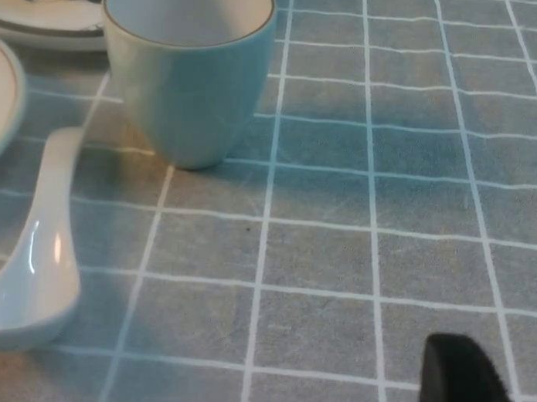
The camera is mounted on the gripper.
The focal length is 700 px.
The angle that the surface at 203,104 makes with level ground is 80°.
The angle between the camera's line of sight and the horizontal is 43°.
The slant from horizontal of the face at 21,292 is 11°.
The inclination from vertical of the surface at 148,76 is 9°.
